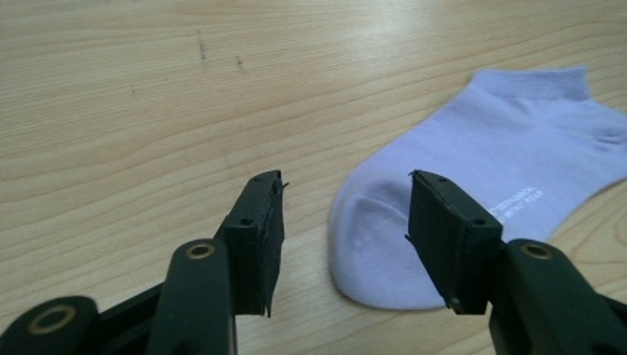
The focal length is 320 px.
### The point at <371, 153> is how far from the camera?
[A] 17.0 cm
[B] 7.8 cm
A

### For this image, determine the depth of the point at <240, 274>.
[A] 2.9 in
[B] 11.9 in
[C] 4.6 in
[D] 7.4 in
A

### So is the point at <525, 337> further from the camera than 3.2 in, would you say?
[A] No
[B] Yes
A

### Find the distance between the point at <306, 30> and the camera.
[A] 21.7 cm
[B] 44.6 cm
A

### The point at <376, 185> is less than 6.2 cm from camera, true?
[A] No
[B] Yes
A

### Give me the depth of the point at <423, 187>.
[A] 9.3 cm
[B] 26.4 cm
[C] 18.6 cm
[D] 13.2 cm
A

